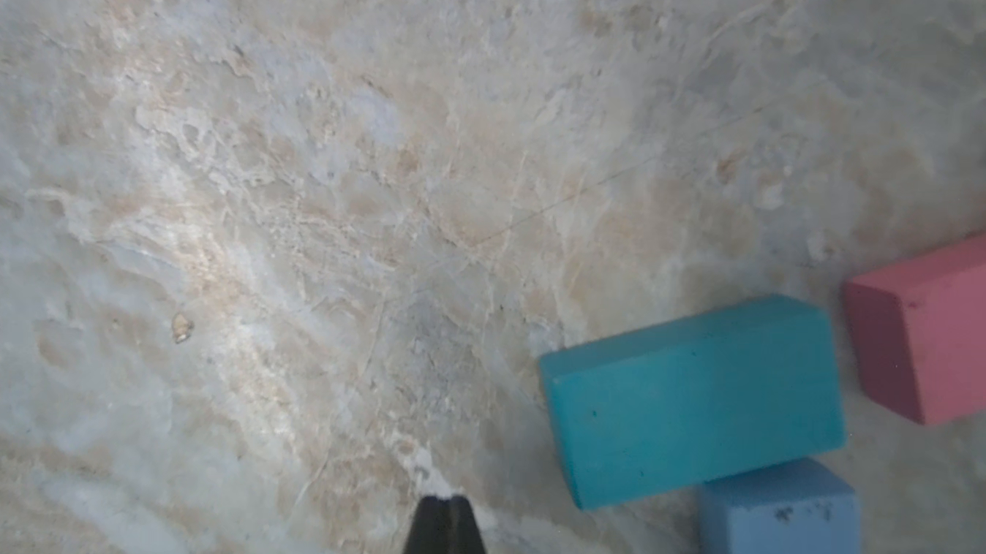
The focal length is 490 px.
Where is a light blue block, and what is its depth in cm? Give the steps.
Pixel: (692, 400)
Opposite edges: (555, 435), (835, 364)
Apparent span = √((835 - 555)² + (435 - 364)²) = 289 px
Real span ≈ 6.2 cm
Distance from the camera = focal length · real span / apparent span = 490 · 6.2 / 289 = 10.5 cm
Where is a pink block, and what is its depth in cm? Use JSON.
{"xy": [945, 361], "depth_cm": 10.5}
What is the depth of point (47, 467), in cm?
12.1
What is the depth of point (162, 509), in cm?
12.3
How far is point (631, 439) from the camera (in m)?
0.107
